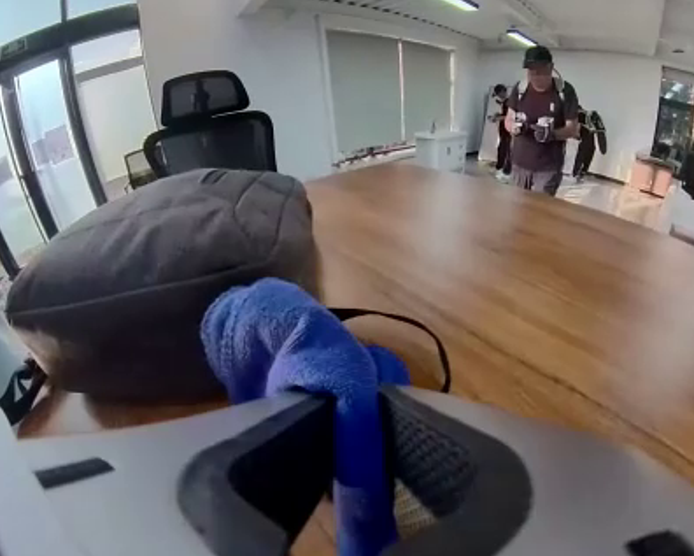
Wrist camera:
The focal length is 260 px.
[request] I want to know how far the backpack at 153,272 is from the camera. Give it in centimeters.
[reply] 15.9 centimetres.
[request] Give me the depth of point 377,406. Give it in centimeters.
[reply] 9.9 centimetres.
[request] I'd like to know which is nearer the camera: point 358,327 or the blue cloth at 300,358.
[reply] The blue cloth at 300,358.
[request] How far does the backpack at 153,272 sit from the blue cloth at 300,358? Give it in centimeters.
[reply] 12.8 centimetres.
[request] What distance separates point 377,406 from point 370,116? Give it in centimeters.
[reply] 488.2 centimetres.
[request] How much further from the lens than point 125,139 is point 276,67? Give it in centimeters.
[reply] 43.6 centimetres.
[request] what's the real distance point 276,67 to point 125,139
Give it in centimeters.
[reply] 216.4 centimetres.
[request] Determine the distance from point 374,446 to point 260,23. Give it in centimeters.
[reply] 424.4 centimetres.
